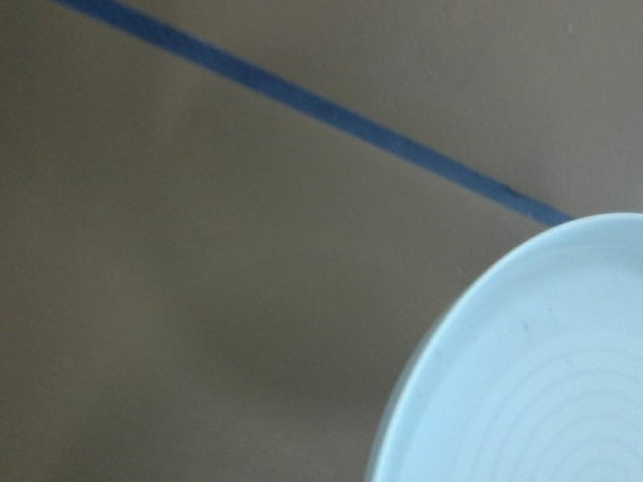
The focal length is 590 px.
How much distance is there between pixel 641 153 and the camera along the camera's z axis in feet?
1.064

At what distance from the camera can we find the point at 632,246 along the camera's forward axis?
0.641ft

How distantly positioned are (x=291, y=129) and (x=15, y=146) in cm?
10.5

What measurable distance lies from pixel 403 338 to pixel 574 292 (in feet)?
0.331

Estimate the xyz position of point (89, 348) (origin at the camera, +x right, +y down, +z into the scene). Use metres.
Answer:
(-0.091, 0.042, 0.230)

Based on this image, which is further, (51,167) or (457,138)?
(457,138)

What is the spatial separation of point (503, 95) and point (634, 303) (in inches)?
5.07

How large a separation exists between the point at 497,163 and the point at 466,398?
0.147 m

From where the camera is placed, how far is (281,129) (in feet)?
0.813

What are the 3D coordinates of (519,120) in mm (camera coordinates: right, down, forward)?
(99, -60, 294)

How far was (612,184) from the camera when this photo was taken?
1.050 feet

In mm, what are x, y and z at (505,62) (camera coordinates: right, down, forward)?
(90, -87, 288)

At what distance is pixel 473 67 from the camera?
282 millimetres

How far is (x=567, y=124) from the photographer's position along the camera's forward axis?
12.01 inches

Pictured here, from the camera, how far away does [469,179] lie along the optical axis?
11.25 inches

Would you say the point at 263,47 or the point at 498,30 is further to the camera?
the point at 498,30

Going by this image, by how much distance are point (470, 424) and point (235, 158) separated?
0.136 metres

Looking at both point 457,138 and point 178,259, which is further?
point 457,138

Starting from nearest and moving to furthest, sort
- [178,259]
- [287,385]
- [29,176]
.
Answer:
[29,176] < [178,259] < [287,385]

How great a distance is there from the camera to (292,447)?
264 millimetres

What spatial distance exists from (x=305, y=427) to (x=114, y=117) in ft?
0.509

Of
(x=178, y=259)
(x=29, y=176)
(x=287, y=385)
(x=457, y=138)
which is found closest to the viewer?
(x=29, y=176)

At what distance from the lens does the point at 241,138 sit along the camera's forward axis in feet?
0.793
